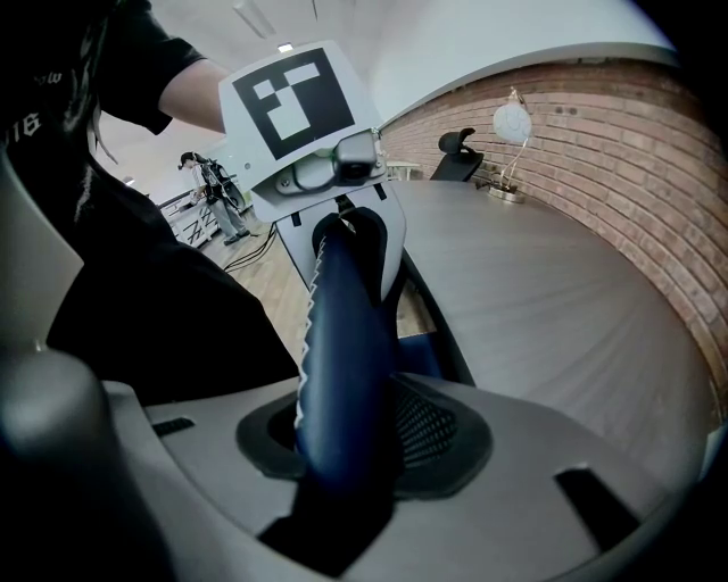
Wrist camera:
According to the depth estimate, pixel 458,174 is 760 mm from the camera.
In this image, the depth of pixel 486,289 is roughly 165 mm.
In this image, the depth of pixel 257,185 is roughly 96 mm.
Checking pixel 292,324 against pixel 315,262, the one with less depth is pixel 315,262.
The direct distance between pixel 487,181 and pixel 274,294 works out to 1726 mm.
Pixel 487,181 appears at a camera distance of 839 mm.
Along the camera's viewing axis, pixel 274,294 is 1285 mm out.
